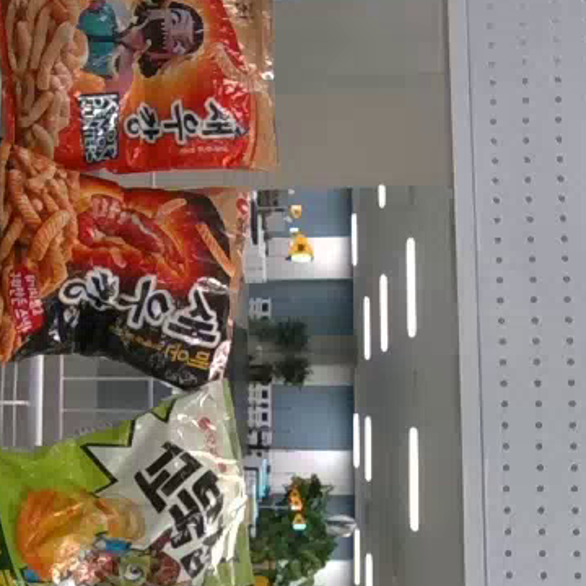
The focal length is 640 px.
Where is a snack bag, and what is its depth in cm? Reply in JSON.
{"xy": [137, 65], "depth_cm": 48.7}
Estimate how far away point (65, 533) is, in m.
0.42
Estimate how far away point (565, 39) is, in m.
0.51
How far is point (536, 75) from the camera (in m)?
0.51
